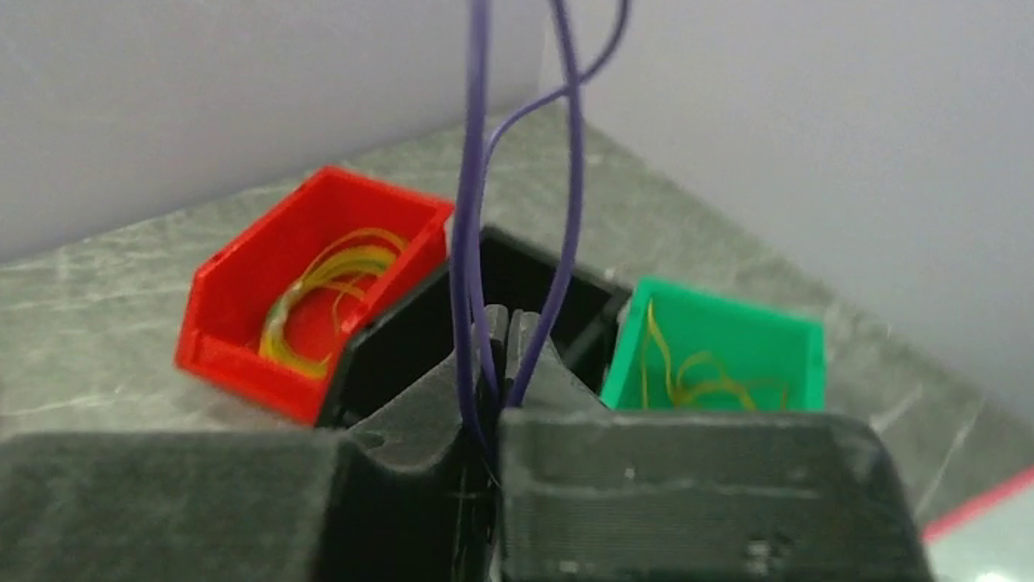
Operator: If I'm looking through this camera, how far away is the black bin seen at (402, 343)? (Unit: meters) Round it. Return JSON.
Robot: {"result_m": 0.41}
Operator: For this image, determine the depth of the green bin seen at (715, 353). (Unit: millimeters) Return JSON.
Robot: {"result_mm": 438}
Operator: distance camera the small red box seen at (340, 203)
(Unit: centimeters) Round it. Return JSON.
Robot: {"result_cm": 51}
